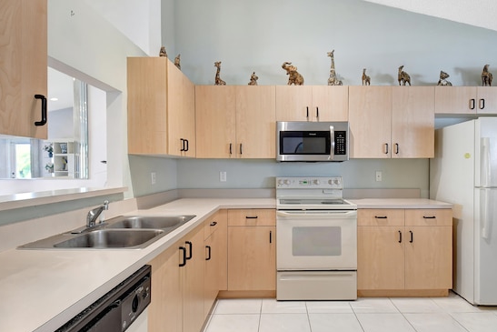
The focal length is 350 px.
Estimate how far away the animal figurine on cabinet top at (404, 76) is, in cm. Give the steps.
Edges: (402, 65), (405, 85)
Physical span ≈ 21.1 cm
Span in pixels = sqrt((405 - 402)^2 + (85 - 65)^2) = 20 px
Distance = focal length * physical span / span in pixels = 350 * 21.1 / 20 = 369.3 cm
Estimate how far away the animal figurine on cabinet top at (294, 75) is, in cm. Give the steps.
Edges: (289, 61), (297, 85)
Physical span ≈ 25.0 cm
Span in pixels = sqrt((297 - 289)^2 + (85 - 61)^2) = 25 px
Distance = focal length * physical span / span in pixels = 350 * 25.0 / 25 = 350.0 cm
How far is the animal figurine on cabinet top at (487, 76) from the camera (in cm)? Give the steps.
Edges: (486, 64), (486, 86)
Physical span ≈ 22.8 cm
Span in pixels = 86 - 64 = 22 px
Distance = focal length * physical span / span in pixels = 350 * 22.8 / 22 = 362.7 cm
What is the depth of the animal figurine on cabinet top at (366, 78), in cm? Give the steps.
Edges: (365, 68), (365, 85)
Physical span ≈ 18.0 cm
Span in pixels = 85 - 68 = 17 px
Distance = focal length * physical span / span in pixels = 350 * 18.0 / 17 = 370.6 cm
